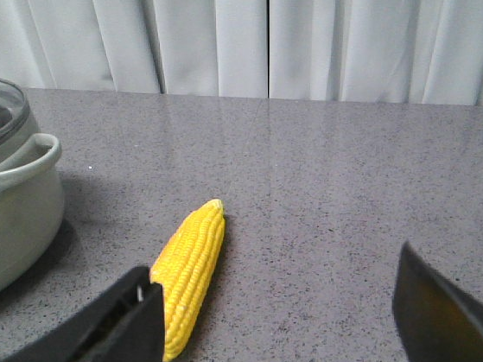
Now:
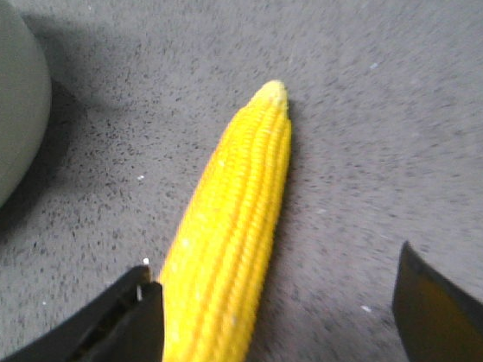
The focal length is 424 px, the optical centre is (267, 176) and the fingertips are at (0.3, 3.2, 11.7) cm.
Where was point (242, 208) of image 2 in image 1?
[192, 255]
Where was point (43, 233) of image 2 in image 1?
[47, 295]
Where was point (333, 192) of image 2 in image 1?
[251, 263]
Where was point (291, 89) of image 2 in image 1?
[227, 209]
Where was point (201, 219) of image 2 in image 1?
[165, 260]
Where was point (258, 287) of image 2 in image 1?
[199, 298]
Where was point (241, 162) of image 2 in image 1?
[192, 233]
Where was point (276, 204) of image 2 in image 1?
[213, 258]
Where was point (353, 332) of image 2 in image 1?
[260, 335]
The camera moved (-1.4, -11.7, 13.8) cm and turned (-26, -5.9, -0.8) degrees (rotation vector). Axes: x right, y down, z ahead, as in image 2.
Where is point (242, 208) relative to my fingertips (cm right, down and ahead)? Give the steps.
Match in image 1: (192, 255)
Lens distortion: small
Corrected for the turn = (192, 255) rotated by (26, 5.9, 0.8) degrees = (236, 58)
Disparity in y = 58 − 208 = -150 px
Pixels from centre = 58 − 176 = -118 px
Depth = (focal length × move down − pixels from centre × move ahead) ÷ disparity = (424 × (-11.7) − (-118) × 13.8) ÷ (-150) = (-4960.8 − (-1628.4)) ÷ (-150) = -3332.4 ÷ (-150) = 22.2 cm
Right of the camera = (x − centre x) × depth ÷ focal length = (242 − 267) × 22.2 ÷ 424 = -1.3 cm
Down from the camera = (y − centre y) × depth ÷ focal length = (208 − 176) × 22.2 ÷ 424 = 1.7 cm
Offset = (right, down, depth) − fingertips = (-1.3, 1.7, 22.2) − (0.3, 3.2, 11.7) = (-1.6, -1.5, 10.5) cm
Would closing now pinch that exact spot? no
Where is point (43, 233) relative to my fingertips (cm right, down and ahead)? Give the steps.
Match in image 1: (47, 295)
Lens distortion: small
Corrected for the turn = (47, 295) rotated by (26, 5.9, 0.8) degrees = (104, 95)
Disparity in y = 95 − 233 = -138 px
Pixels from centre = 95 − 176 = -81 px
Depth = (focal length × move down − pixels from centre × move ahead) ÷ disparity = (424 × (-11.7) − (-81) × 13.8) ÷ (-138) = (-4960.8 − (-1117.8)) ÷ (-138) = -3843 ÷ (-138) = 27.8 cm
Right of the camera ≈ -14.5 cm
Down from the camera ≈ 3.7 cm
Offset = (right, down, depth) − fingertips = (-14.5, 3.7, 27.8) − (0.3, 3.2, 11.7) = (-14.8, 0.5, 16.1) cm
Would closing now pinch that exact spot? no
